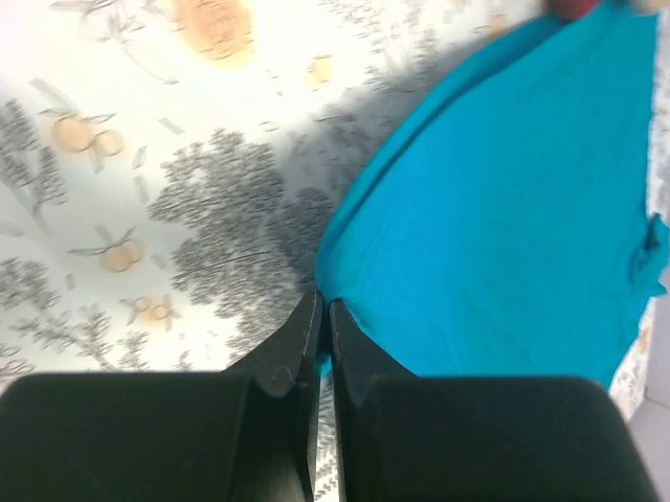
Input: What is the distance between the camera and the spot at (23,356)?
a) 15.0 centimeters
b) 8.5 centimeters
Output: a)
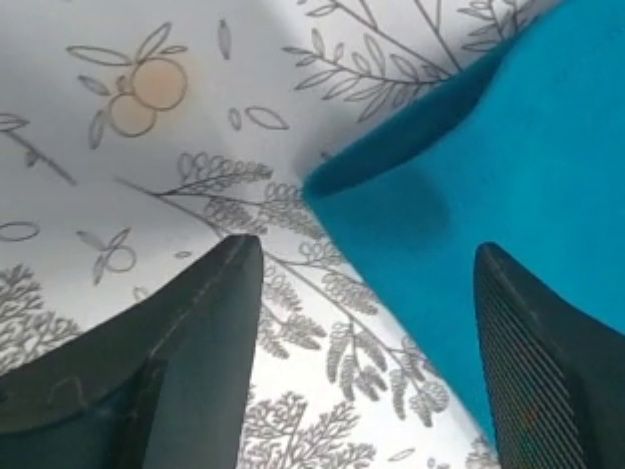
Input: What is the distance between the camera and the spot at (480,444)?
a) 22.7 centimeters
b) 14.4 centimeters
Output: a)
